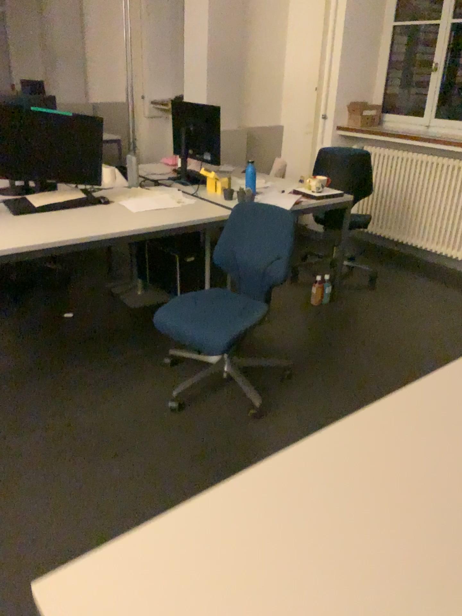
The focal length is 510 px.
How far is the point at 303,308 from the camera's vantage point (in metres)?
3.43

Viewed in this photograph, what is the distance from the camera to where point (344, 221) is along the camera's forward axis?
11.1ft

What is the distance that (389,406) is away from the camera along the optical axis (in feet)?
3.95

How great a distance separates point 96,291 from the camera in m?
3.57

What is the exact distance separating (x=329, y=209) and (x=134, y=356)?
1610mm

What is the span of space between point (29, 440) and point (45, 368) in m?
0.58

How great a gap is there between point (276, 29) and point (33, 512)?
4.28 meters

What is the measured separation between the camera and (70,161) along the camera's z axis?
108 inches

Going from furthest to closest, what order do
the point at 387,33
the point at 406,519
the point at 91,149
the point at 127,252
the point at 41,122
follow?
1. the point at 387,33
2. the point at 127,252
3. the point at 91,149
4. the point at 41,122
5. the point at 406,519

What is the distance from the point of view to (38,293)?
3.48m

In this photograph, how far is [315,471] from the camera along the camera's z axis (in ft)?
3.27

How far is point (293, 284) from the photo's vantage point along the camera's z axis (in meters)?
3.83

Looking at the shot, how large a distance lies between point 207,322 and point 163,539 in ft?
4.75

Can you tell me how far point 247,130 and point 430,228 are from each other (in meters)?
1.90

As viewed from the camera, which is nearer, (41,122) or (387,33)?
(41,122)

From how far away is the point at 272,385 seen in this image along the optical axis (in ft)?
8.43

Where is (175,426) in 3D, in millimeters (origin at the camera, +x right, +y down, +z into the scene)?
(-239, 547, 2258)

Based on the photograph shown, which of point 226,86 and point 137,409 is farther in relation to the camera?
point 226,86

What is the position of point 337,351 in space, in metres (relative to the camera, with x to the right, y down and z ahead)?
(0.61, 0.28, 2.91)

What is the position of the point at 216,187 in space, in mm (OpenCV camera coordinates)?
(-85, -715, 3238)

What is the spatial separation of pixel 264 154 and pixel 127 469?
11.8ft

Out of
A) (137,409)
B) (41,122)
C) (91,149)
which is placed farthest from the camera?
(91,149)

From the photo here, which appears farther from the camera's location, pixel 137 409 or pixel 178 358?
pixel 178 358
